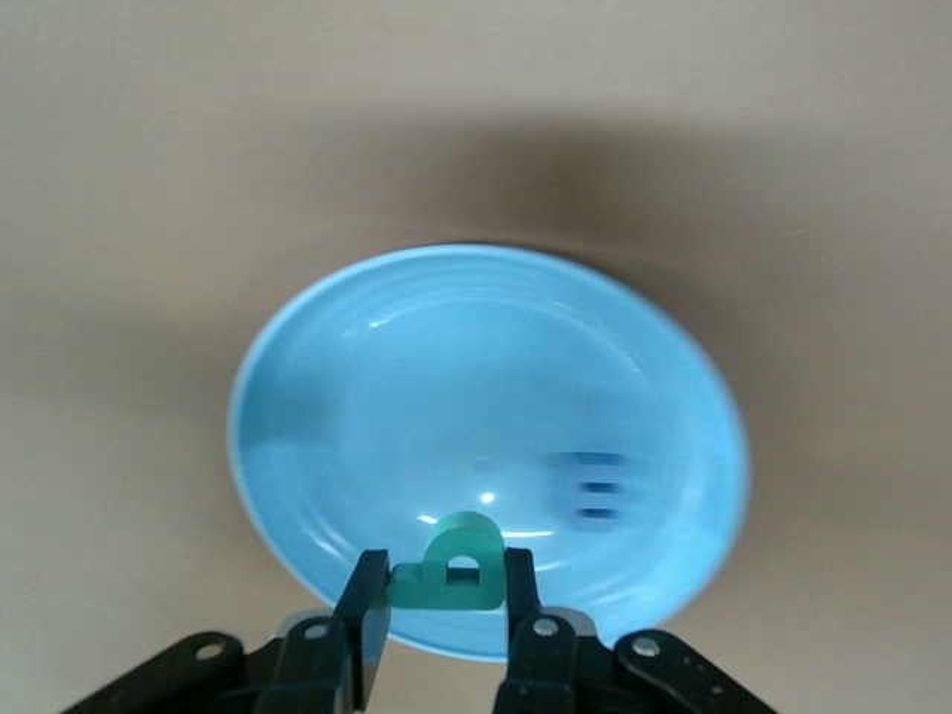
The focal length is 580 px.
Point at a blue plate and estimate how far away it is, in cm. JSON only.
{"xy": [387, 387], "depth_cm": 22.7}
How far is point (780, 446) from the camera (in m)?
0.224
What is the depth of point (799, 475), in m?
0.229
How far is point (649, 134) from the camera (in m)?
0.180
